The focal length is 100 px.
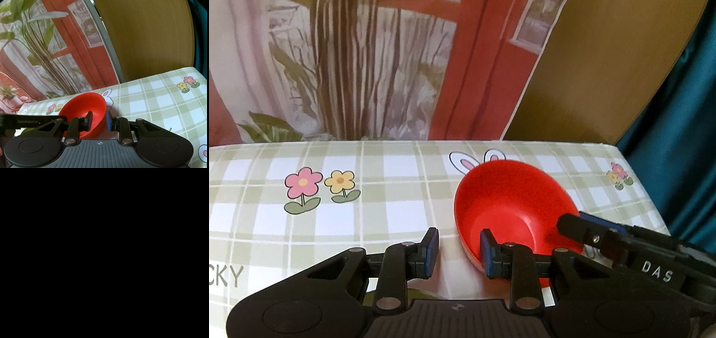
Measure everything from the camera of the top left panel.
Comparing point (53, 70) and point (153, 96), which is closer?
point (153, 96)

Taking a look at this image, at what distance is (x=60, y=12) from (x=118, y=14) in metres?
0.166

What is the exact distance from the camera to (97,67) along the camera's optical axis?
0.986 feet

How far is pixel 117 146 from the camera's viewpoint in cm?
5.2

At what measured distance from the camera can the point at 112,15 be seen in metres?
0.213

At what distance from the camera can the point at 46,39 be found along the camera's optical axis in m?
0.247

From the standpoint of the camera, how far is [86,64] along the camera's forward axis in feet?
0.976

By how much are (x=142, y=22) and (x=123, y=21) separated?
0.060 meters

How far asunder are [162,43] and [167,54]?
42 millimetres

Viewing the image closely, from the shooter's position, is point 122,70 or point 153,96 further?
point 122,70

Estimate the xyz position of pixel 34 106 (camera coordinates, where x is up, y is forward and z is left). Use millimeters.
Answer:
(-84, 414, 329)

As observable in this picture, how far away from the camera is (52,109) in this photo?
330mm

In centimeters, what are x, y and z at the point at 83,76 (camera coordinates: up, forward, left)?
(4.8, 33.5, 5.3)

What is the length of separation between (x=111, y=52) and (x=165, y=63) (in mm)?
196

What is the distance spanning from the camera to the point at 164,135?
5.5cm

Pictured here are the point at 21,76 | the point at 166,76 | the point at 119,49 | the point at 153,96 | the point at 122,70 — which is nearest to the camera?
the point at 153,96

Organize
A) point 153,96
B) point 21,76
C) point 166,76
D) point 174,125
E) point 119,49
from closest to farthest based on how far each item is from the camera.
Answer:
1. point 174,125
2. point 153,96
3. point 166,76
4. point 119,49
5. point 21,76

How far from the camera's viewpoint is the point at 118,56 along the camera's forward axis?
0.976 feet

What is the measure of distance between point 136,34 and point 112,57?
0.107 metres

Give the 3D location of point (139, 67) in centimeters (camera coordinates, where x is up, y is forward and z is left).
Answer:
(8.0, 30.8, -13.9)

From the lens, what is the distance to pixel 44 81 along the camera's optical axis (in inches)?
15.20

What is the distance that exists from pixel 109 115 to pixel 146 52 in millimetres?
261

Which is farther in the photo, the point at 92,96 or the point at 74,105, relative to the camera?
the point at 74,105
